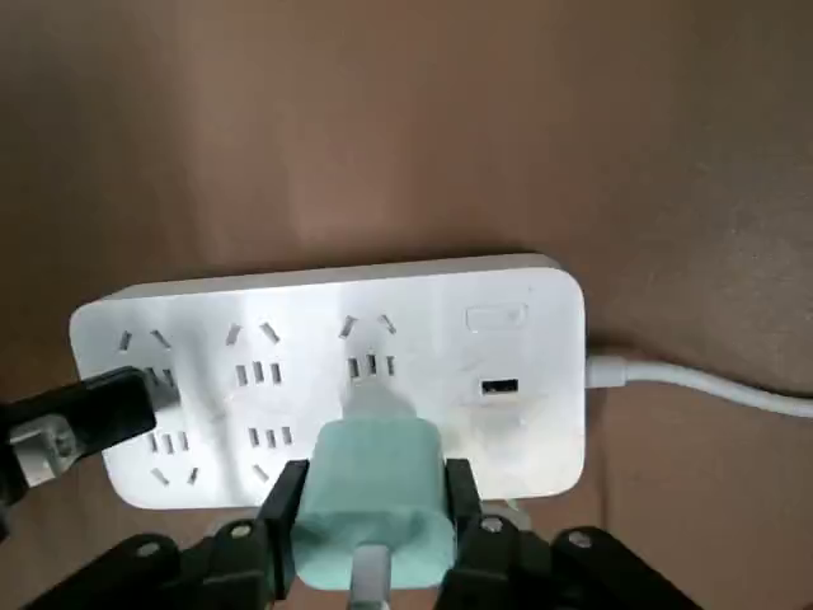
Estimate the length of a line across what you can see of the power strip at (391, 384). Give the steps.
Real size ≈ 15.0 cm
Edge pixels: (167, 400), (583, 371)
Apparent size = √((583 - 167)² + (400 - 371)²) = 417 px
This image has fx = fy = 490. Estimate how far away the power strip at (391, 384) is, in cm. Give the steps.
Distance from the camera = focal length × real size / apparent size = 490 × 15.0 / 417 = 17.6 cm
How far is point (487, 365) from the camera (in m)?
0.169
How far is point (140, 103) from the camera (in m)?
0.180
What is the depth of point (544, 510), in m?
0.217
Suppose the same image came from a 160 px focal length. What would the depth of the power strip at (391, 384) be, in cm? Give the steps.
Distance from the camera = focal length × real size / apparent size = 160 × 15.0 / 417 = 5.8 cm
